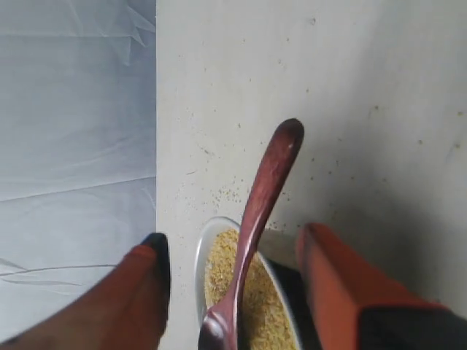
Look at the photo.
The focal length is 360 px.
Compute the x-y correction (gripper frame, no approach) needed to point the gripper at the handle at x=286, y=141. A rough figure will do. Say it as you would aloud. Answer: Two centimetres right, three centimetres up.
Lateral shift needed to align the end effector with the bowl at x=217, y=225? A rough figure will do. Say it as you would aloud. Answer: One centimetre left.
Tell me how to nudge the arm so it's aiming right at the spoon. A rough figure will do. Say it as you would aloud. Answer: One centimetre left, nine centimetres down.
